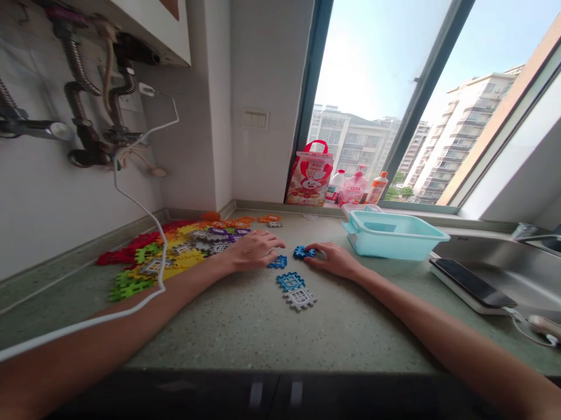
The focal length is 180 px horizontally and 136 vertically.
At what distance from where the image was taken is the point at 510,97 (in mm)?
658

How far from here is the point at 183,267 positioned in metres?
0.405

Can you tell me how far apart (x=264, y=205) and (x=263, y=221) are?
16.0cm

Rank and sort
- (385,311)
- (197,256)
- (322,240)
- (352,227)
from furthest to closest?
(322,240) > (352,227) > (197,256) > (385,311)

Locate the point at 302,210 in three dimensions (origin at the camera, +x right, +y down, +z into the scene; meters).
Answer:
(0.103, 0.003, 0.811)

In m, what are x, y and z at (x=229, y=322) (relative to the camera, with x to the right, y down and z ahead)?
(-0.080, 0.240, 0.304)

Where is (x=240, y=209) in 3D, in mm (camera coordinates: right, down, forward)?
(-162, -3, 762)

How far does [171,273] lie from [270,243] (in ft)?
0.676

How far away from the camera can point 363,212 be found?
572 millimetres

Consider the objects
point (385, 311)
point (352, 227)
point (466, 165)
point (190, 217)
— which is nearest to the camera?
point (385, 311)

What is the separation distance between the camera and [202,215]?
634 mm

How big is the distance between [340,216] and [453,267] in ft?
1.403

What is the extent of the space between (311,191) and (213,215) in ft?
1.269

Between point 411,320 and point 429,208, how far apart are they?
0.924 metres

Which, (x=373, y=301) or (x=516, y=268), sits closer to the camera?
(x=373, y=301)

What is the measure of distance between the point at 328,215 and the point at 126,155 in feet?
2.264

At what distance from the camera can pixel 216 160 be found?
55.5 centimetres

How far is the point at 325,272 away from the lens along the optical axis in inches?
16.49

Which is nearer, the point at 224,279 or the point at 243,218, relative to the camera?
the point at 224,279

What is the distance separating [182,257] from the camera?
0.422 metres

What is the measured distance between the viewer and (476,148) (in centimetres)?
80.5

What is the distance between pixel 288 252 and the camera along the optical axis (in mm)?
491

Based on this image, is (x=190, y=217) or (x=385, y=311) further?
(x=190, y=217)
